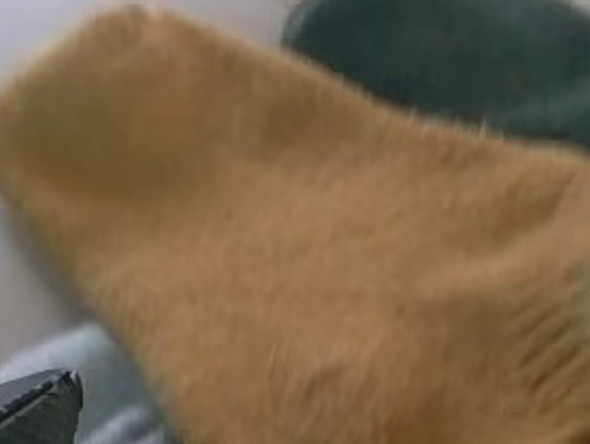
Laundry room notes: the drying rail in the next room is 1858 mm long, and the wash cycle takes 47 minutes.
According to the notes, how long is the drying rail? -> 1858 mm long
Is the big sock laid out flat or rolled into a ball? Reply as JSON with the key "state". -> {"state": "laid out flat"}
Is the spot at pixel (x=588, y=319) in excess of 3 in from the lens? Answer yes or no. -> Yes.
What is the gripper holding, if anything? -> The gripper doesn't appear to be holding anything.
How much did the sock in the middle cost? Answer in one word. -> Unknown
